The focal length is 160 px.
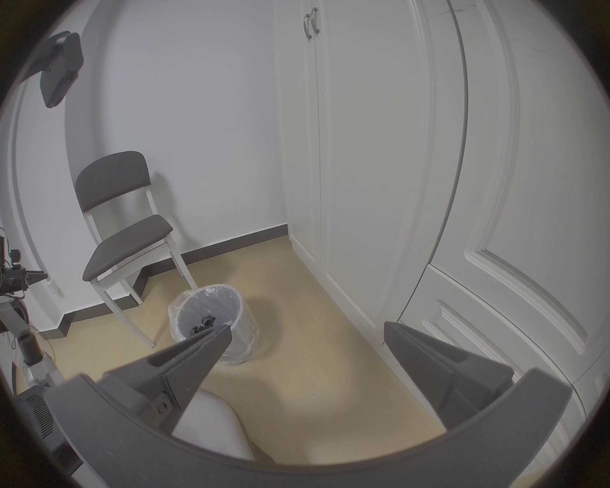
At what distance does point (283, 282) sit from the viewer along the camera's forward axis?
0.87 metres

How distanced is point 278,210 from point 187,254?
2.372ft

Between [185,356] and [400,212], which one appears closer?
[185,356]

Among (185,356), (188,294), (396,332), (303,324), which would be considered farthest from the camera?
(303,324)

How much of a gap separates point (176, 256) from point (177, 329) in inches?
12.09

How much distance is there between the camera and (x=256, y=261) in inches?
40.76

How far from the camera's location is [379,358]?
0.50 meters

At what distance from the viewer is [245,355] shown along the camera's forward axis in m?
0.42

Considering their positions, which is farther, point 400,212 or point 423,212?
point 400,212

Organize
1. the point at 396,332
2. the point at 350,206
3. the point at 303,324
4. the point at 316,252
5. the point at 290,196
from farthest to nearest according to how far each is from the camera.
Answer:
the point at 290,196, the point at 316,252, the point at 303,324, the point at 350,206, the point at 396,332

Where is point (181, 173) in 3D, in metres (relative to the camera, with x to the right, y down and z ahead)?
(-0.709, -0.409, 0.764)

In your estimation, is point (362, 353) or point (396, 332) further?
point (362, 353)

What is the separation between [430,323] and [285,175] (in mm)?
830

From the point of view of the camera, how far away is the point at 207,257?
1070 mm

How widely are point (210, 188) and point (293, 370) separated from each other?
1.02m

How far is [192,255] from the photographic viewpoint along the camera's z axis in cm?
101.2

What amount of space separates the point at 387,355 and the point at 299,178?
76.1cm

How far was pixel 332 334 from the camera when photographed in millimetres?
611

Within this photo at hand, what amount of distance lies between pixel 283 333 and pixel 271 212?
2.651 ft

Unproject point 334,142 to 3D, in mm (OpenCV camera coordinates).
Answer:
(83, -285, 407)

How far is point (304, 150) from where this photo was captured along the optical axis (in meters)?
0.56

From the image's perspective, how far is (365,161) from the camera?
339 mm

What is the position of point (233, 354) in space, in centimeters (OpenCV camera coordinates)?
(-20.5, 31.4, 39.8)
